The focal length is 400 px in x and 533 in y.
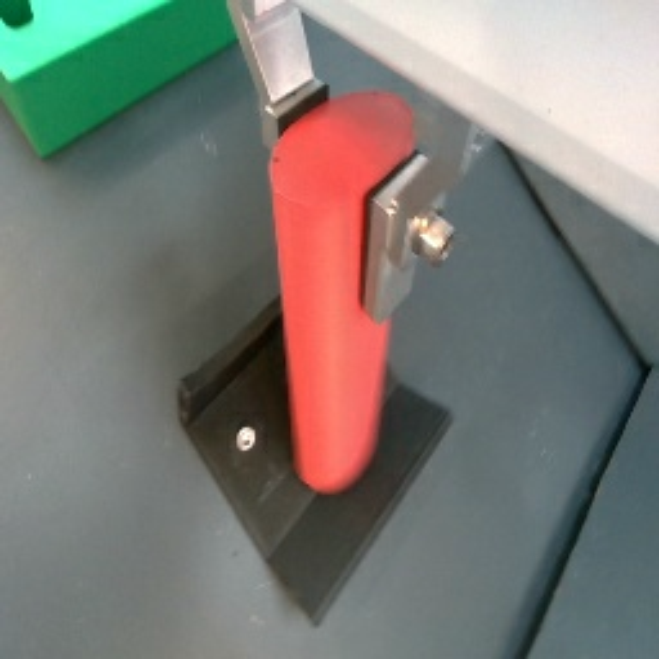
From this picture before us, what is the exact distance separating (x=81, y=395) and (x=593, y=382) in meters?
0.381

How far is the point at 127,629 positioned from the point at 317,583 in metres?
0.096

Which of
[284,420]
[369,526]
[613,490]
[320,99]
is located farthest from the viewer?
[613,490]

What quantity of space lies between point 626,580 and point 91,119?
0.409 meters

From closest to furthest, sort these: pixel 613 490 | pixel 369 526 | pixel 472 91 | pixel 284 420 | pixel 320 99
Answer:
1. pixel 472 91
2. pixel 320 99
3. pixel 369 526
4. pixel 284 420
5. pixel 613 490

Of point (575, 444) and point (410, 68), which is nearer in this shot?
point (410, 68)

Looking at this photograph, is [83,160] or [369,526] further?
[83,160]

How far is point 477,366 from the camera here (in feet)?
0.994

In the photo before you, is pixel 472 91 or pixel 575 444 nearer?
pixel 472 91

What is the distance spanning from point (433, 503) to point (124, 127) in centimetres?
27.4

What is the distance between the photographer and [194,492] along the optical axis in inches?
8.74

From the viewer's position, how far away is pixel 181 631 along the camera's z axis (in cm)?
20.5

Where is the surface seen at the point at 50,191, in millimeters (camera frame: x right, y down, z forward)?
(-160, -61, 235)

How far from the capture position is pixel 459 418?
28.7cm

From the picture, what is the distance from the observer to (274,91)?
12.9 centimetres

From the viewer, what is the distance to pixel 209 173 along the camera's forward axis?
270 mm

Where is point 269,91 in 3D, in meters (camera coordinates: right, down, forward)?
(-0.017, -0.057, 0.129)

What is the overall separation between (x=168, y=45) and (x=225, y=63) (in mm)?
50

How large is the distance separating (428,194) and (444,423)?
0.506 ft

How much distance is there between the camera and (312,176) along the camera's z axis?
0.117m

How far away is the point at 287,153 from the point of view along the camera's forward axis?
0.123 meters

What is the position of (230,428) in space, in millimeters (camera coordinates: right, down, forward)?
(-52, 43, 229)

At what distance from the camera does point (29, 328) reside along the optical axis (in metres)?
0.215
